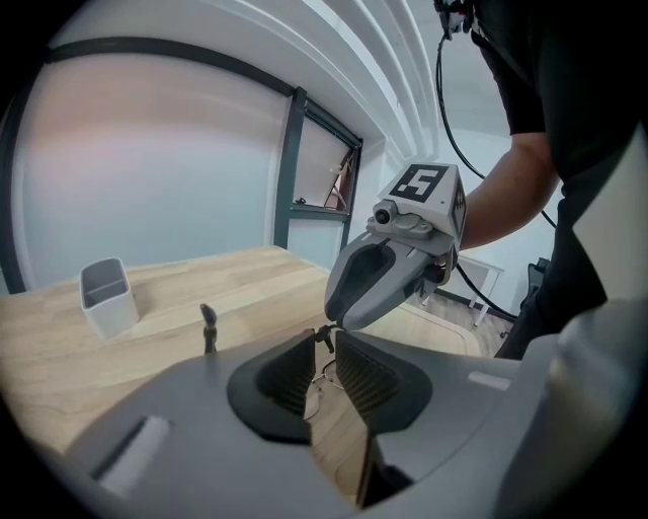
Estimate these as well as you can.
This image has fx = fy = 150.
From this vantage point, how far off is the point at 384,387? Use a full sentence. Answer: In this image, the depth of the point at 384,387 is roughly 5.8 cm.
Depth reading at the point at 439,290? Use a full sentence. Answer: Along the camera's viewing axis, the point at 439,290 is 201.2 cm out.
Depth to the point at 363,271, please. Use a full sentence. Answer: The point at 363,271 has a depth from the camera of 17.9 cm.
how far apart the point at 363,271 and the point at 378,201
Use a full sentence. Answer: Taking depth into account, the point at 363,271 and the point at 378,201 are 151.0 cm apart.
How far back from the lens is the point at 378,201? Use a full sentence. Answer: The point at 378,201 has a depth from the camera of 146.6 cm.
